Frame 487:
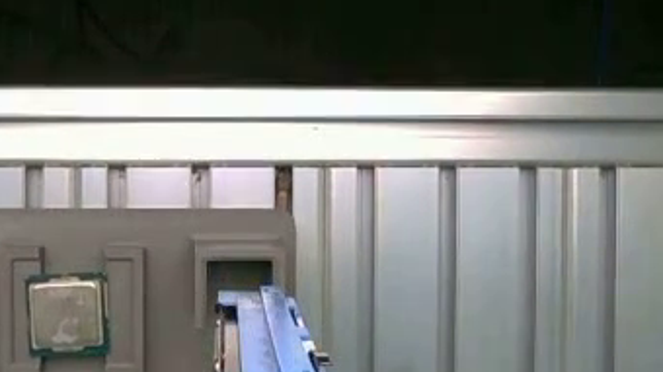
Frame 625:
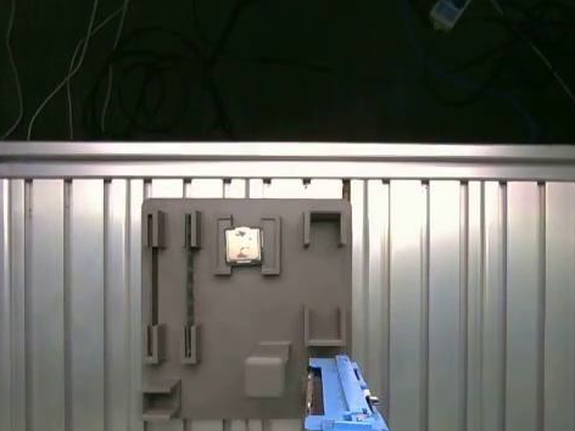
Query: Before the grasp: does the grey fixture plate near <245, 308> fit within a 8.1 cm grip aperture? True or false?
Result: false
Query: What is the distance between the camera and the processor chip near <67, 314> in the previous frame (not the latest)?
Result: The estimated depth of the processor chip near <67, 314> in the previous frame (not the latest) from the camera is 34.9 cm.
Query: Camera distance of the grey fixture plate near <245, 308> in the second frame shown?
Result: The z-distance from the camera to the grey fixture plate near <245, 308> in the second frame shown is 47.4 cm.
